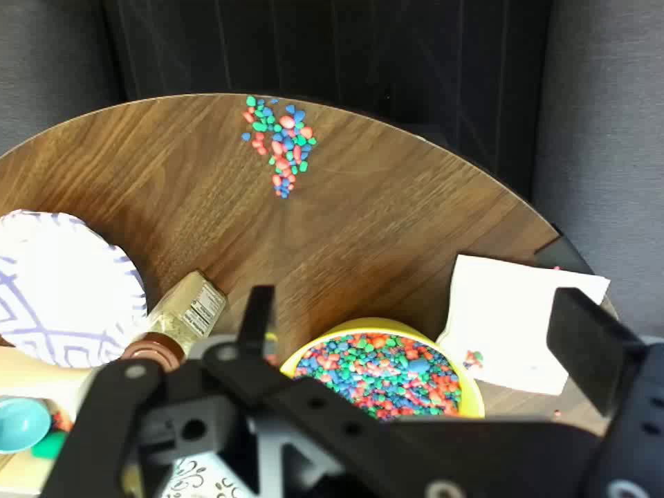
Give an estimate of the distance between the surface at (47, 68) and the surface at (600, 229).
A) 63.9cm B) 220.6cm C) 118.7cm
Answer: C)
Next: the surface at (124, 185) or the surface at (92, 30), which is closer to the camera?
A) the surface at (92, 30) B) the surface at (124, 185)
Answer: B)
Between the surface at (537, 196) and the surface at (518, 446), which is nearer the lens?
A) the surface at (537, 196) B) the surface at (518, 446)
Answer: B)
Which one's further back, the surface at (364, 254) or the surface at (47, 68)?
A) the surface at (364, 254) B) the surface at (47, 68)
Answer: B)
Camera distance of the surface at (600, 229)?
A) 219.4cm B) 445.1cm C) 108.2cm D) 902.8cm
Answer: C)
Distance, the surface at (518, 446) to the surface at (537, 196)?
A) 116.3cm B) 58.7cm
Answer: A)
